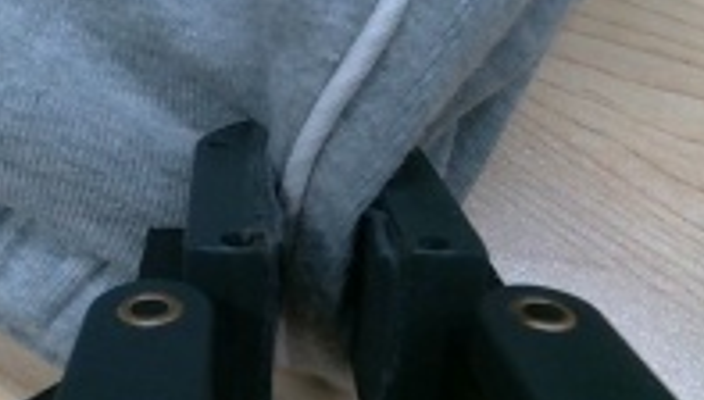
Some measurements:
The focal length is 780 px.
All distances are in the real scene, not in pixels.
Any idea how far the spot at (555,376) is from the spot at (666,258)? Around 3 inches
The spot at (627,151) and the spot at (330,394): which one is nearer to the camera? The spot at (330,394)
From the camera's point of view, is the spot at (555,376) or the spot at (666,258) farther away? The spot at (666,258)
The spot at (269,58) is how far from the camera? Around 4 inches
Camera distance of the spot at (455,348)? Around 3 inches
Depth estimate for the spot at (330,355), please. Around 4 inches
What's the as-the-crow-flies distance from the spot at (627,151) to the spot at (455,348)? Around 3 inches
